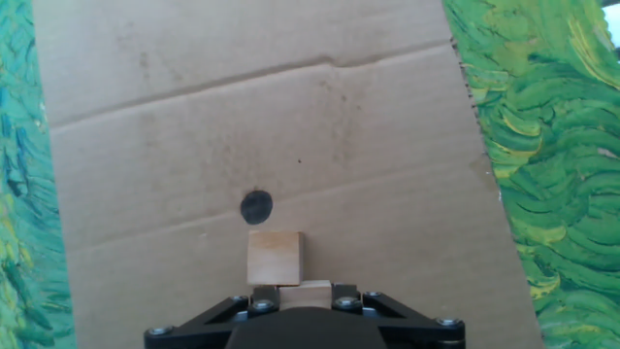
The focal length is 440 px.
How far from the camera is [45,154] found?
307mm

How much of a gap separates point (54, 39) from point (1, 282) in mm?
172

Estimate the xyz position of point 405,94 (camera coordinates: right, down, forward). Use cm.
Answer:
(6.4, -5.4, 29.5)

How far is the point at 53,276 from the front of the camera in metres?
0.296

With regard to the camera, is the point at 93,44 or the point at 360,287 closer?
the point at 360,287

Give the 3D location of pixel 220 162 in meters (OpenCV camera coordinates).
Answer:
(-0.060, -0.008, 0.295)

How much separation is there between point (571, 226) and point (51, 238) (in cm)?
34.3

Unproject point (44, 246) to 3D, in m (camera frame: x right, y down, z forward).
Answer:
(-0.180, 0.049, 0.300)

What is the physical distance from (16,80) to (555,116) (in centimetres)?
37.5

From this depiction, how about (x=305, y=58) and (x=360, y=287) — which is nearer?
(x=360, y=287)

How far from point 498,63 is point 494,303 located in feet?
0.519

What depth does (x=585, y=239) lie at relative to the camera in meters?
0.280

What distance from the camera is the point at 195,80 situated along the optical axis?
0.304 m

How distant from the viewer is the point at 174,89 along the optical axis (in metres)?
0.304

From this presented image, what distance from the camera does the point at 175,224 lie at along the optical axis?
0.292 metres

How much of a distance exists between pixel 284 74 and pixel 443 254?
0.159m

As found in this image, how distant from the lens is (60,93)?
1.019 ft

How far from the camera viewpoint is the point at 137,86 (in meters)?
0.307

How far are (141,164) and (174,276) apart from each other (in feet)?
0.257

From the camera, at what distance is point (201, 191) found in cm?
29.3
